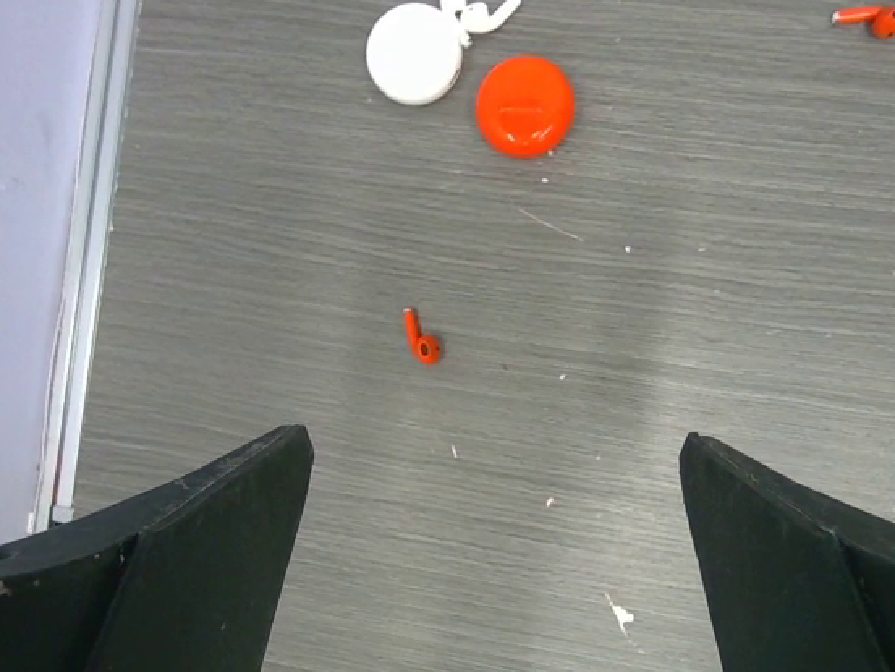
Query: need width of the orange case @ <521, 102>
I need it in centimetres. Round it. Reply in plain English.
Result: The width across the orange case @ <521, 102> works out to 5 centimetres.
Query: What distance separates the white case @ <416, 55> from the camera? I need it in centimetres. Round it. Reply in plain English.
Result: The camera is separated from the white case @ <416, 55> by 31 centimetres.
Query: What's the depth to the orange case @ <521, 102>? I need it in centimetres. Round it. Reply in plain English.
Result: The distance between the lens and the orange case @ <521, 102> is 31 centimetres.
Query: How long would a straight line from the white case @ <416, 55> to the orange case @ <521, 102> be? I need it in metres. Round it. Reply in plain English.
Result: The distance separating the white case @ <416, 55> and the orange case @ <521, 102> is roughly 0.06 metres.
